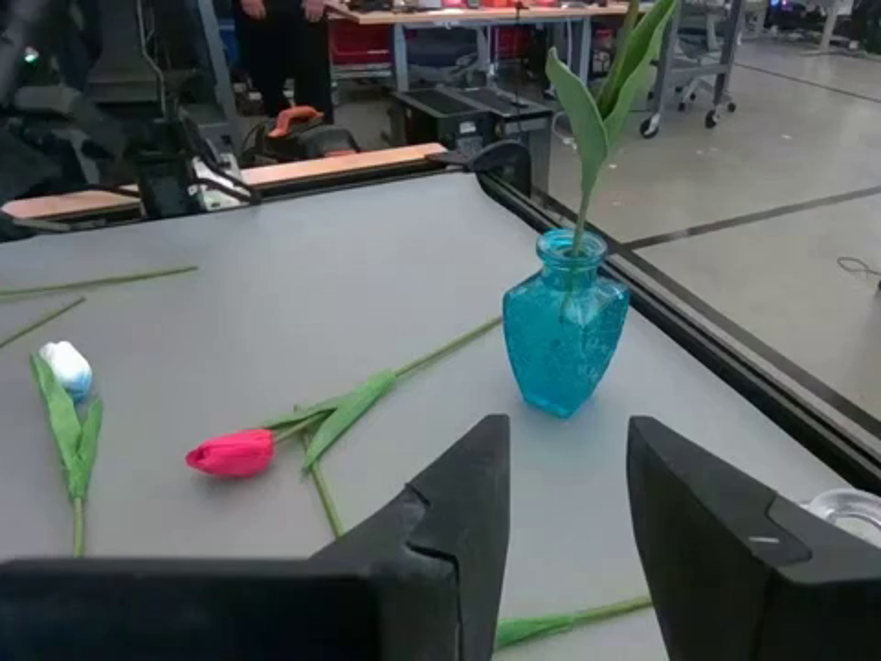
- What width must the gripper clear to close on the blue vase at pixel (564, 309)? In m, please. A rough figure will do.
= 0.08
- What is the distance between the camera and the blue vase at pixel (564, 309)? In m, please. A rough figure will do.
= 0.38
